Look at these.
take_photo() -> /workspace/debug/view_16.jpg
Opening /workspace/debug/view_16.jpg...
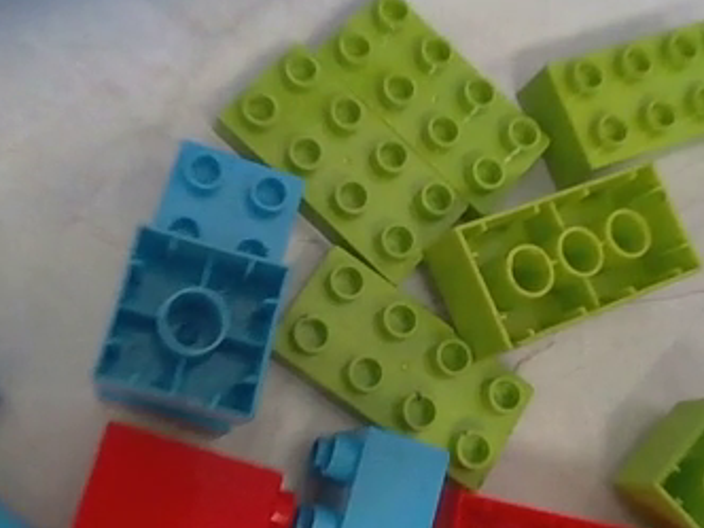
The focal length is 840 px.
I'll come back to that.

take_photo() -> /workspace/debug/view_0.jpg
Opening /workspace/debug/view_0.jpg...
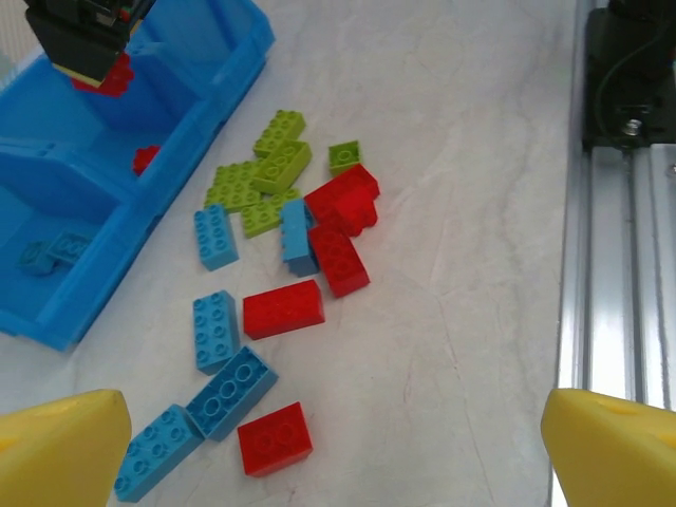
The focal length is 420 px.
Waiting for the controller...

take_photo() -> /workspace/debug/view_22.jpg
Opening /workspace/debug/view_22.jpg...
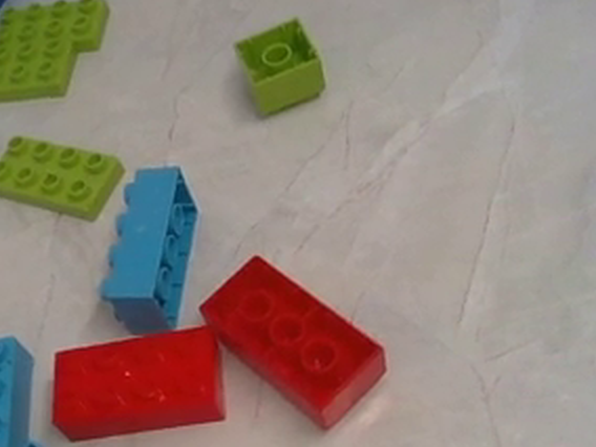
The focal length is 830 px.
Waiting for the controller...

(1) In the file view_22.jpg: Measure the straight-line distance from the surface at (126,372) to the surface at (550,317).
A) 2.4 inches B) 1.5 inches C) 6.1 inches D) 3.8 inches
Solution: C)
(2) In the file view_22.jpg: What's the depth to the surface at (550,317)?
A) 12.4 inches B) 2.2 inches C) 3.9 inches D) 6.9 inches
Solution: A)
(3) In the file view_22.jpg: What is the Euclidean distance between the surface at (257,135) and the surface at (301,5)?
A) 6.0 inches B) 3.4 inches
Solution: B)
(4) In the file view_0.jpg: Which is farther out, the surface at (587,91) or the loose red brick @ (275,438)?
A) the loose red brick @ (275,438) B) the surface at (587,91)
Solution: B)
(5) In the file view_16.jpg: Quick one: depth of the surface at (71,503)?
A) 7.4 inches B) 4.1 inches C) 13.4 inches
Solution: A)
